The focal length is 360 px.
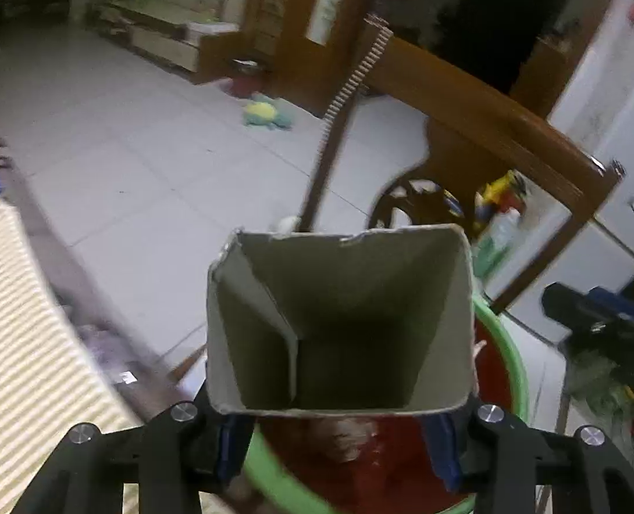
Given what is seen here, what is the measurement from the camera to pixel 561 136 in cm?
37.9

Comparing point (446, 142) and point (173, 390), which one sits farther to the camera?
point (446, 142)

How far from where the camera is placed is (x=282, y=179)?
168.7cm

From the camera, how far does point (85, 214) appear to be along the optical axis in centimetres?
123.3

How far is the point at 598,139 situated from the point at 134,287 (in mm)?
1693

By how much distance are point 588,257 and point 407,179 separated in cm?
110.6

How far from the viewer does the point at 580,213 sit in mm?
385

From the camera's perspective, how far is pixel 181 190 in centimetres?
146.0

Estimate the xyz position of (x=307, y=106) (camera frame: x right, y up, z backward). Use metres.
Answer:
(-0.072, 0.987, -2.205)

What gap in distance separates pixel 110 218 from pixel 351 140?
145.1 centimetres

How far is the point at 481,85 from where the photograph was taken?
40.0 cm

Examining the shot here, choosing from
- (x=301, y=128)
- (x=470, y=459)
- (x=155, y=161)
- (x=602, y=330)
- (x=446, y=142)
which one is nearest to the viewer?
(x=470, y=459)

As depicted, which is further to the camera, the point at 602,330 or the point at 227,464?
the point at 602,330

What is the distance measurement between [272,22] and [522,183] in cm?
180.3

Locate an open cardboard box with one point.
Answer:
(341, 319)

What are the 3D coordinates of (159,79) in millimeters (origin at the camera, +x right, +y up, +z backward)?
(-1128, 1240, -2123)

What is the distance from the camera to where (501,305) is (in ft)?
1.610

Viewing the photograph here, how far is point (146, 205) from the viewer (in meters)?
1.350
